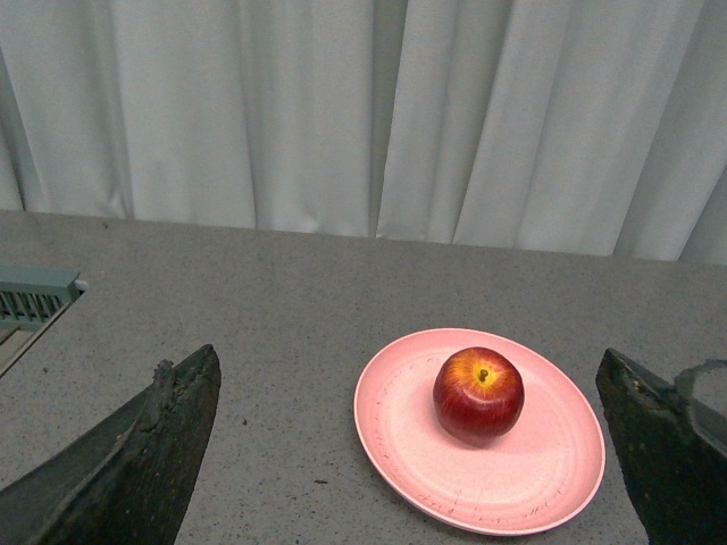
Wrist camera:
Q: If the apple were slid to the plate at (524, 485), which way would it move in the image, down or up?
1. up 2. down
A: 2
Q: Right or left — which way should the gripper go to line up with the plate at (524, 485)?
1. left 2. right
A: 2
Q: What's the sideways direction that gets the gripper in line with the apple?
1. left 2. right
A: 2
